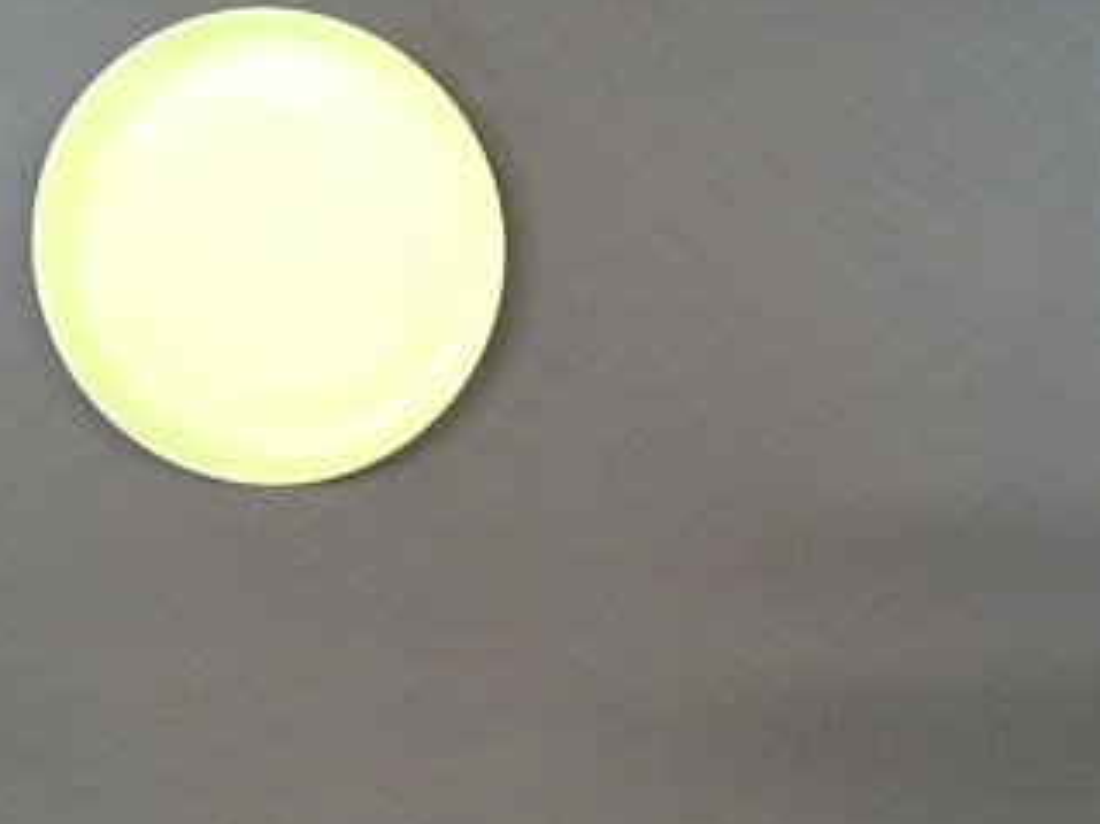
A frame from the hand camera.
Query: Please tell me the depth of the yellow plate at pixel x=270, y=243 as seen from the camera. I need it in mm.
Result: I'd say 534 mm.
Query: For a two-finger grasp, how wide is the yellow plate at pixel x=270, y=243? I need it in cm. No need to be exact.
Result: Somewhere near 19 cm.
